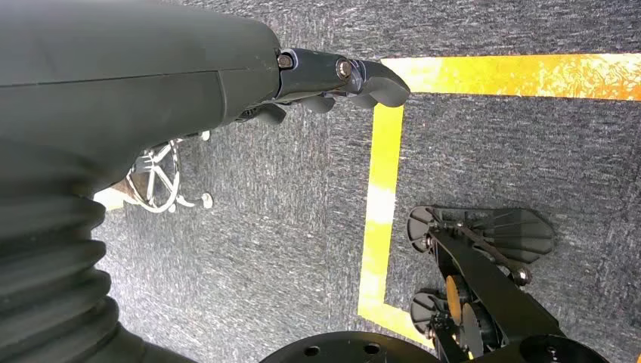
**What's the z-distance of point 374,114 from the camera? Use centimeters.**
57.5 cm.

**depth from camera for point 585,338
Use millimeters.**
484 mm.

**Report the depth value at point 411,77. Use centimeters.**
53.0 cm.

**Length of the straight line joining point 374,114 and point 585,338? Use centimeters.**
47.2 cm.

